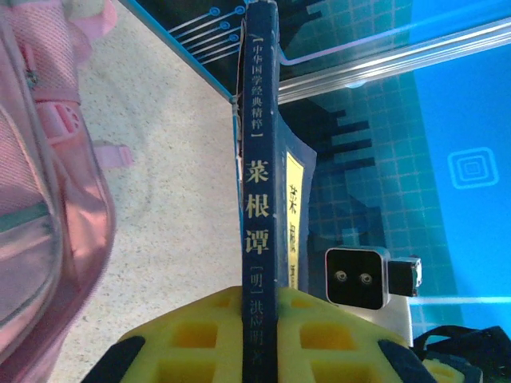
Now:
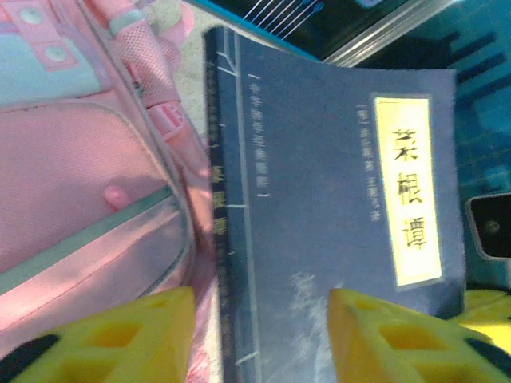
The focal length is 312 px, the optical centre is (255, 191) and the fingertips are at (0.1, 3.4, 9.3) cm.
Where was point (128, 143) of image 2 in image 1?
[4, 143]
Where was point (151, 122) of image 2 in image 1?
[38, 120]
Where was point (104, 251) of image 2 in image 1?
out of view
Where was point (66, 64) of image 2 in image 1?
out of view
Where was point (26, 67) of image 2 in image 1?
out of view
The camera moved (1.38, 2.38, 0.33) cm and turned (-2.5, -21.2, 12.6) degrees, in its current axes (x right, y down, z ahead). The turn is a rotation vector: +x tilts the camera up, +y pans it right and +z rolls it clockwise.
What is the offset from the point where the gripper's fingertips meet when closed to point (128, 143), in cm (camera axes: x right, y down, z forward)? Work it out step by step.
Match in image 1: (4, 143)
Lens distortion: small
Corrected for the turn = (4, 143) rotated by (2.5, 21.2, -12.6) degrees = (150, 174)
Disparity in y = 174 − 143 = 31 px
Pixels from centre = 174 − 191 = -17 px
Depth = (focal length × move down − pixels from centre × move ahead) ÷ disparity = (312 × 2.38 − (-17) × 0.33) ÷ 31 = (742.56 − (-5.61)) ÷ 31 = 748.17 ÷ 31 = 24.1 cm
Right of the camera = (x − centre x) × depth ÷ focal length = (128 − 255) × 24.1 ÷ 312 = -9.8 cm
Down from the camera = (y − centre y) × depth ÷ focal length = (143 − 191) × 24.1 ÷ 312 = -3.7 cm
From the fingertips = (right, down, depth) − fingertips = (-9.8, -3.7, 24.1) − (0.1, 3.4, 9.3) = (-9.9, -7.1, 14.8) cm
Between the fingers? no
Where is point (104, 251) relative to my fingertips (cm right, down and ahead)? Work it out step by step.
Match in image 1: out of view, so can't triangulate
Depth by eye ≈ 19.5 cm
Right of the camera = (x − centre x) × depth ÷ focal length = (104 − 255) × 19.5 ÷ 312 = -9.4 cm
Down from the camera = (y − centre y) × depth ÷ focal length = (251 − 191) × 19.5 ÷ 312 = 3.8 cm
From the fingertips = (right, down, depth) − fingertips = (-9.4, 3.8, 19.5) − (0.1, 3.4, 9.3) = (-9.5, 0.4, 10.2) cm
Between the fingers? no
